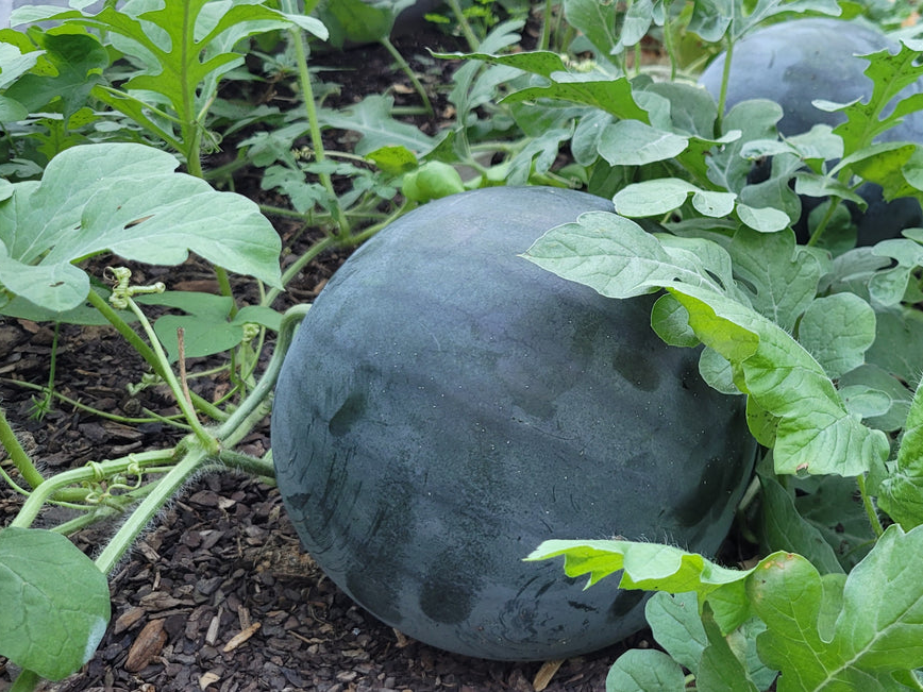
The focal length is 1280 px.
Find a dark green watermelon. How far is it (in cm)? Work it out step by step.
Location: (493, 432)
Opposite edges: (332, 280), (641, 592)
Size in the image = √((641 − 332)² + (592 − 280)²) = 439 px
Real size ≈ 22.2 cm
Distance from the camera = focal length × real size ÷ size in the image = 1280 × 22.2 ÷ 439 = 64.7 cm
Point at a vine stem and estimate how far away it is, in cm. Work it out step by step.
Location: (80, 477)
Opposite edges: (10, 523), (175, 450)
Size in the image = √((175 − 10)² + (523 − 450)²) = 180 px
Real size ≈ 9.4 cm
Distance from the camera = focal length × real size ÷ size in the image = 1280 × 9.4 ÷ 180 = 66.8 cm
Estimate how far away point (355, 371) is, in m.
0.645
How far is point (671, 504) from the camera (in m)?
0.657
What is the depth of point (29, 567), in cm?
57.8
